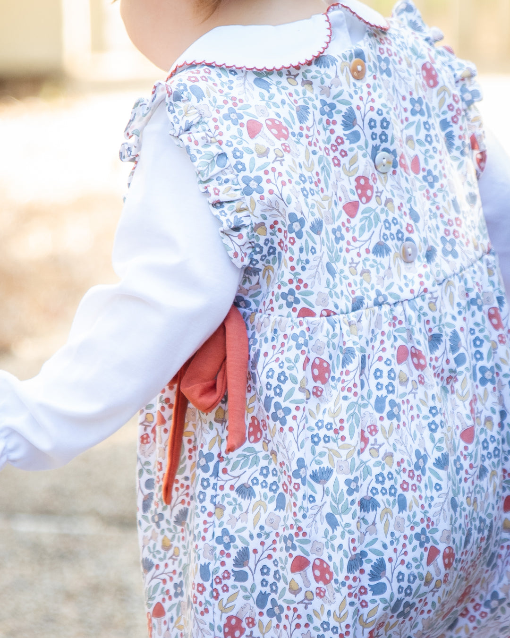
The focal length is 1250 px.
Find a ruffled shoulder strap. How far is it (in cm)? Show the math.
Location: (200, 156)
Edge pixels: (154, 85), (252, 247)
Apparent span = √((252 − 154)² + (247 − 85)²) = 189 px
Physical span ≈ 12.7 cm
Depth = focal length × physical span ÷ apparent span = 1250 × 12.7 ÷ 189 = 84.0 cm
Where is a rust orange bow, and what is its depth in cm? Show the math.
Location: (210, 390)
Edge pixels: (166, 503), (239, 313)
Apparent span = √((239 − 166)² + (503 − 313)²) = 204 px
Physical span ≈ 14.3 cm
Depth = focal length × physical span ÷ apparent span = 1250 × 14.3 ÷ 204 = 87.6 cm
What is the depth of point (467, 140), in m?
0.997
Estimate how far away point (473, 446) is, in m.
0.919
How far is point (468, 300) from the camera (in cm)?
94.6
